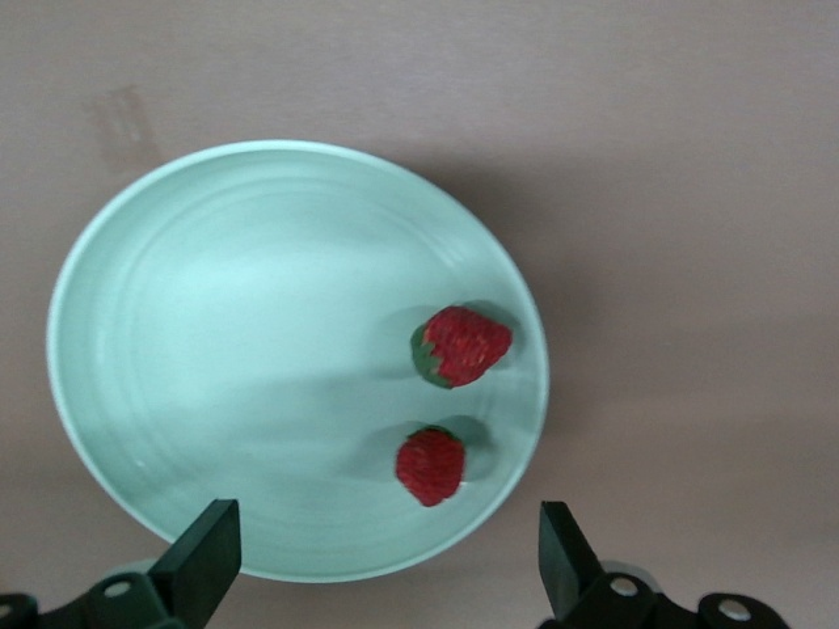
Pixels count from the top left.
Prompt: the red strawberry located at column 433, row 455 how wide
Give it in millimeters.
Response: Somewhere near 31 mm.

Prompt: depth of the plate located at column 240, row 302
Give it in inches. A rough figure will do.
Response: The depth is 8 in.

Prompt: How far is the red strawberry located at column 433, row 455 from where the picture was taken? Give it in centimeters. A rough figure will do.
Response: Approximately 22 cm.

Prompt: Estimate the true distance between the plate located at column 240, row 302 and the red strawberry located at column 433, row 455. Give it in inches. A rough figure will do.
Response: Best guess: 4 in.

